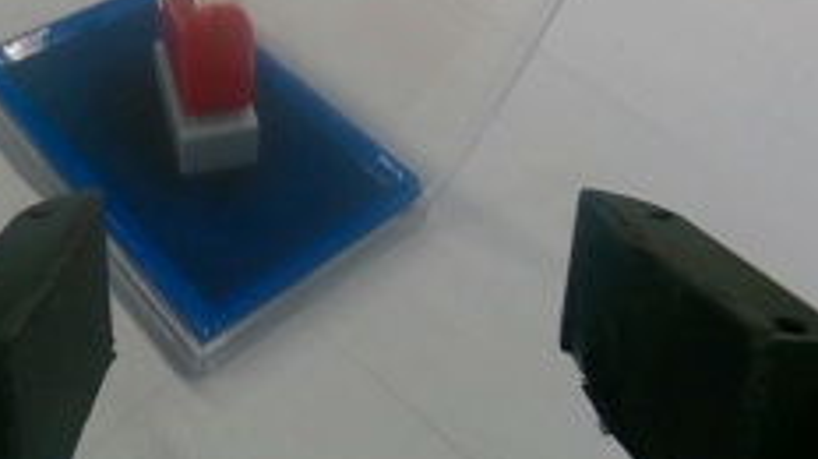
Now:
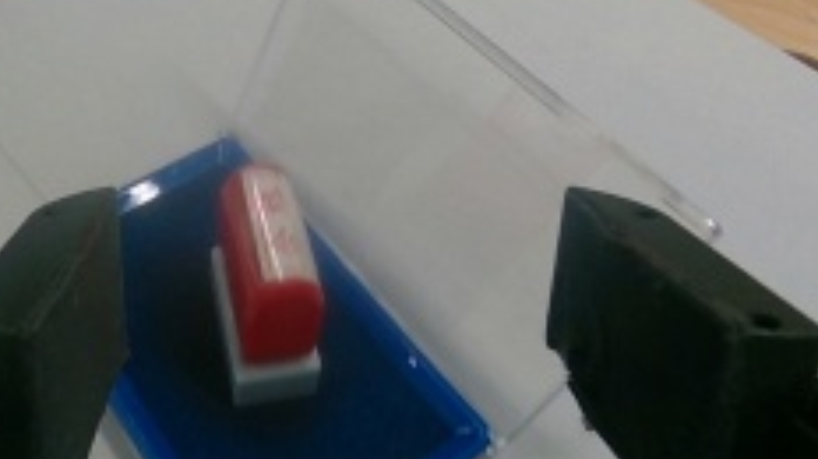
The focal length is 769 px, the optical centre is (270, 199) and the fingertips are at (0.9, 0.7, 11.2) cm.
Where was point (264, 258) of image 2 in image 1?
out of view
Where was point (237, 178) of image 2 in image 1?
out of view
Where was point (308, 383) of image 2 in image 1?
[249, 146]
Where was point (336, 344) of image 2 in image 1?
[273, 116]
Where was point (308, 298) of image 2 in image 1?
[238, 22]
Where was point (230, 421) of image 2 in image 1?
[179, 193]
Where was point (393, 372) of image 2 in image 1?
[328, 141]
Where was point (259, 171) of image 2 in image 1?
out of view
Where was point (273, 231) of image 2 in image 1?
out of view
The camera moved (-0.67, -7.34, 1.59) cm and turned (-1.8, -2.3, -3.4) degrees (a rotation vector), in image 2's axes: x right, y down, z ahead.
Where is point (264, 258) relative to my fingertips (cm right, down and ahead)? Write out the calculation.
Same point in image 1: out of view, so can't triangulate
Depth: about 17.9 cm
Right of the camera = (x - centre x) * depth / focal length = (264 - 270) * 17.9 / 769 = -0.1 cm
Down from the camera = (y - centre y) * depth / focal length = (258 - 199) * 17.9 / 769 = 1.4 cm
From the fingertips = (right, down, depth) - fingertips = (-0.1, 1.4, 17.9) - (0.9, 0.7, 11.2) = (-1.0, 0.7, 6.7) cm
Between the fingers? no
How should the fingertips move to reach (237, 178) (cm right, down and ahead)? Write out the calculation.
Same point in image 1: out of view, so can't triangulate
Depth: about 19.4 cm
Right of the camera = (x - centre x) * depth / focal length = (237 - 270) * 19.4 / 769 = -0.8 cm
Down from the camera = (y - centre y) * depth / focal length = (178 - 199) * 19.4 / 769 = -0.5 cm
From the fingertips = (right, down, depth) - fingertips = (-0.8, -0.5, 19.4) - (0.9, 0.7, 11.2) = (-1.7, -1.2, 8.2) cm
Between the fingers? no
